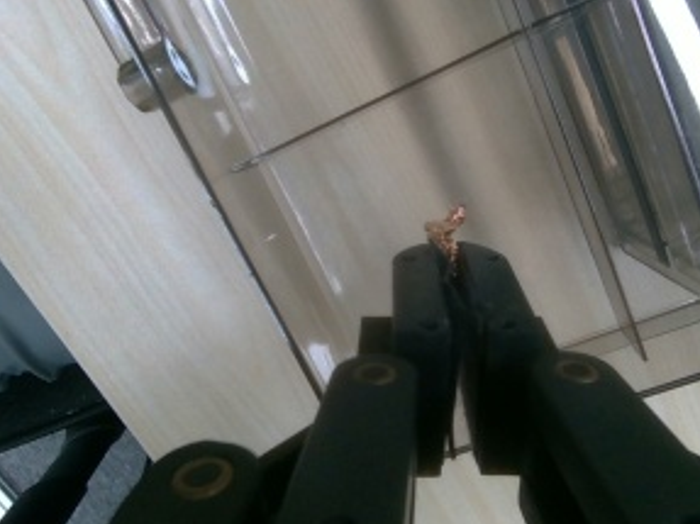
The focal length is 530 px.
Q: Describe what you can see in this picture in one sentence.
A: A black gripper holds a small, crumpled copper-coloured piece above a clear plastic structure on a pale wood-grain surface.
Q: The box at pixel <393, 142> — depth (millimetres)? Answer in a sentence.
A: The box at pixel <393, 142> sits about 187 mm away.
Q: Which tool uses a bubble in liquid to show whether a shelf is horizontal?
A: A spirit level
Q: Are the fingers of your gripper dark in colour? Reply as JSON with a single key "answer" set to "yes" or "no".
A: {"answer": "yes"}
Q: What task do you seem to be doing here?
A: Picking up or placing a small coppery piece
